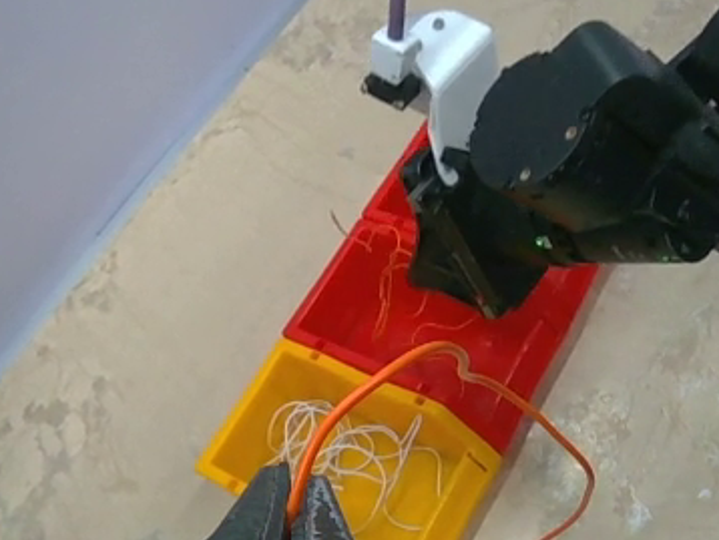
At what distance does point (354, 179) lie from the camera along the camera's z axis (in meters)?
0.77

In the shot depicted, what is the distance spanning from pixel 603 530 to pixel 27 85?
613 mm

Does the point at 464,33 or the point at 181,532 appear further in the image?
the point at 181,532

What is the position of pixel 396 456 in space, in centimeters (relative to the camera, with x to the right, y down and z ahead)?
(2.8, 14.0, 57.7)

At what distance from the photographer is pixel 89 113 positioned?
0.78 m

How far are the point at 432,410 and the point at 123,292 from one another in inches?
14.50

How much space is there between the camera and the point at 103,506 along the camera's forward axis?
62.3 cm

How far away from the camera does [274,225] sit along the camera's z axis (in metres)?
0.76

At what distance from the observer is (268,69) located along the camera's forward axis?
35.42 inches

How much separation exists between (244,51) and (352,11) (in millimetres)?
132

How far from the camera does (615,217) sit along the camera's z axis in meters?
0.32

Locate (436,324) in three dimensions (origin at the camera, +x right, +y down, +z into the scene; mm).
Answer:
(64, 46, 652)

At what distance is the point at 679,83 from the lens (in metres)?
0.32

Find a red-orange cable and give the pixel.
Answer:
(428, 350)

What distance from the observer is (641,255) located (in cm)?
35.1

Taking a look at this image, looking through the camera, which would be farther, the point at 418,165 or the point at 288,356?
the point at 288,356

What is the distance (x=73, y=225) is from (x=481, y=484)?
1.638 ft

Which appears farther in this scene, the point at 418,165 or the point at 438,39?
the point at 418,165
